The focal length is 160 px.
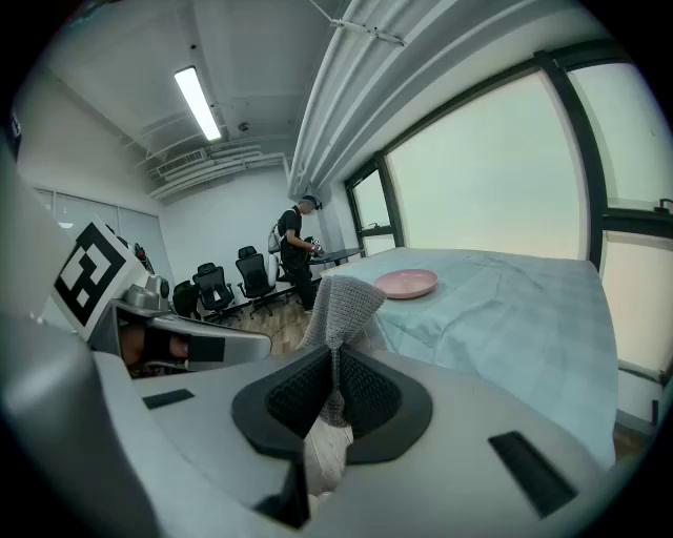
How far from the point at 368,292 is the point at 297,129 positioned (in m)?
3.616

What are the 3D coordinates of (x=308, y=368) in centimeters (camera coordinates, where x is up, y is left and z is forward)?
(-5.5, 1.5, 7.7)

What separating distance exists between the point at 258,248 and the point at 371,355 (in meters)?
3.432

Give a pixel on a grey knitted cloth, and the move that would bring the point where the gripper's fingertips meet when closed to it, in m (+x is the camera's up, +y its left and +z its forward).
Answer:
(342, 299), offset (0.030, -0.012, 0.002)

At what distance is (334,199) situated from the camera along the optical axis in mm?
2525

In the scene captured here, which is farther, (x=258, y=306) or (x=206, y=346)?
(x=258, y=306)

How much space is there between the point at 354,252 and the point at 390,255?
3.185 ft

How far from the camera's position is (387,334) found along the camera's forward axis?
0.471 m

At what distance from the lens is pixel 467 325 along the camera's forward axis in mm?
297

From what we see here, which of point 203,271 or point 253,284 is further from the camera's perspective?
point 253,284

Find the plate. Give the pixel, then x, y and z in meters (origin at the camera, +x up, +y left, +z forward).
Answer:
(407, 283), at (-0.067, -0.296, 0.618)

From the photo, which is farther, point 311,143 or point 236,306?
point 236,306

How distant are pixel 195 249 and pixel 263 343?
3.724 m

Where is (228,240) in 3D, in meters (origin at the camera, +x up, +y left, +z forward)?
(0.543, 2.159, 2.833)

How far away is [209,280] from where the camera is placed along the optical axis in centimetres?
228.4

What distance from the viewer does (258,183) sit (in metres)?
2.922

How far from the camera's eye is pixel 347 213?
2.631 m

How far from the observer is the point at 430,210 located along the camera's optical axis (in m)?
1.300

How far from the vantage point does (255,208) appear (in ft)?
9.748
